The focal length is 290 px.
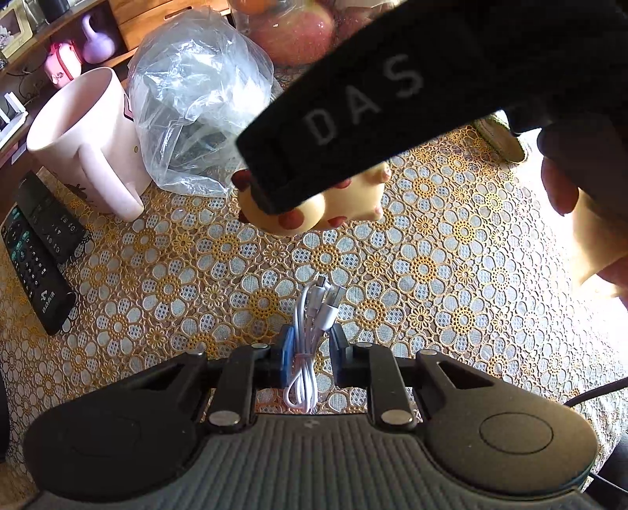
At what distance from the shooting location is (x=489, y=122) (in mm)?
232

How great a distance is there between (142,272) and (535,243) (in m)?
0.319

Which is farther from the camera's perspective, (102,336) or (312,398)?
(102,336)

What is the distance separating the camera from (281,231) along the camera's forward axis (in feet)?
0.449

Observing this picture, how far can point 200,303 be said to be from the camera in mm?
182

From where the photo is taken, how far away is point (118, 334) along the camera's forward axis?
0.563 feet

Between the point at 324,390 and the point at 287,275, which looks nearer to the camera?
the point at 324,390

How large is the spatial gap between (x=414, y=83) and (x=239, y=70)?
172 mm

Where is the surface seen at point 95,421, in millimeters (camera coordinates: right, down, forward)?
(-50, 37, 47)

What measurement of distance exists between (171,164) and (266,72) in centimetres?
9.4

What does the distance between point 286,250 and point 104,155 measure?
13.8 centimetres

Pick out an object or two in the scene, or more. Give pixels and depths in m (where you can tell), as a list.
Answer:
- crumpled clear plastic bag (196,106)
- pink mug (83,137): 0.126 m
- yellow rubber toy (314,212): 0.133 m
- coiled white USB cable (310,334)
- lace-patterned worktop (432,271)

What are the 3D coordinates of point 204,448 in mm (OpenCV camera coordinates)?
(-22, 38, 48)

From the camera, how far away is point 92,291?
18.1 centimetres

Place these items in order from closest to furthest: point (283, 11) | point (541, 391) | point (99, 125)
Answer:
point (99, 125)
point (541, 391)
point (283, 11)

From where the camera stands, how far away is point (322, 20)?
21.0 centimetres

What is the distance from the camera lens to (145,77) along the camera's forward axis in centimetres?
14.1

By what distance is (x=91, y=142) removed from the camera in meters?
0.131
